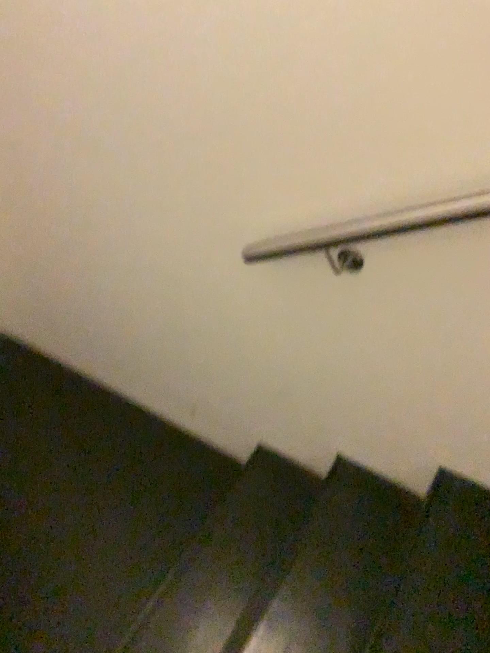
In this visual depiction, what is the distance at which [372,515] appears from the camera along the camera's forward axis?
1535mm

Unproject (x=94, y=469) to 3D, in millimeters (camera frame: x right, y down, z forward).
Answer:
(-548, 549, 2021)

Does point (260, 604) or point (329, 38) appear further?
point (260, 604)

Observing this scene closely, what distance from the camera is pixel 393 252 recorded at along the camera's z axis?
1.13 metres

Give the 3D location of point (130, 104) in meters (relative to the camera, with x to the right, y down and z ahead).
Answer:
(-0.25, -0.48, 1.23)

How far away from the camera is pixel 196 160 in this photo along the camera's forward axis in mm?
1222

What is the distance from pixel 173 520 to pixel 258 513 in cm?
34

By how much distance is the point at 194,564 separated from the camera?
163cm

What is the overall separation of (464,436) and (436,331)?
305 mm

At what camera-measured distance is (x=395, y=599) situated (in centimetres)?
131

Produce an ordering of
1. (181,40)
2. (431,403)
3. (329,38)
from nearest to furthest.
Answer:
(329,38) < (181,40) < (431,403)

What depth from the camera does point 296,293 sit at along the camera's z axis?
4.27ft

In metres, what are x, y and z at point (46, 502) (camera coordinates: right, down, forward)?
(-0.69, 0.64, 1.92)

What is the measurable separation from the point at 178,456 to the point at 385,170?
141cm

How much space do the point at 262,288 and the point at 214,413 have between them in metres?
0.62

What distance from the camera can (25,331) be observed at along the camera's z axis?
2.26 m

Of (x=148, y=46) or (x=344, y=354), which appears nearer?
(x=148, y=46)

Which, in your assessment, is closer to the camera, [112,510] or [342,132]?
[342,132]

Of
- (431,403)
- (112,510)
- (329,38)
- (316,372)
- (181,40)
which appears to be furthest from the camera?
(112,510)

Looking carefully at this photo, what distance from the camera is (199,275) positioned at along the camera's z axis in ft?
4.75

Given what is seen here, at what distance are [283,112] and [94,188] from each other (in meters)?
0.63

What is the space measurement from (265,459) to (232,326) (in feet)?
1.83

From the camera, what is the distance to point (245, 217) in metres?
1.25
